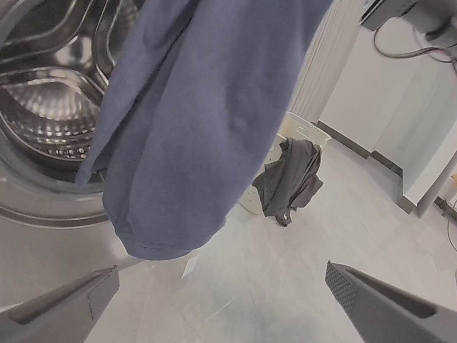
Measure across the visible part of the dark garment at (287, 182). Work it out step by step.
Physical span ≈ 29.6 cm
Edge pixels: (265, 215), (315, 144)
Apparent span = √((315 − 265)² + (215 − 144)²) = 87 px
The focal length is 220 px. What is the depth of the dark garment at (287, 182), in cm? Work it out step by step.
Distance = focal length × physical span / apparent span = 220 × 29.6 / 87 = 74.9 cm
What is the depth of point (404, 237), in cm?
105.9
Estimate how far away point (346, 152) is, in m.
2.06
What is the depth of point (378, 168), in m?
2.03
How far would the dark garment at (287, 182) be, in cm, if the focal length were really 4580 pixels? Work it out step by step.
Distance = focal length × physical span / apparent span = 4580 × 29.6 / 87 = 1558.3 cm
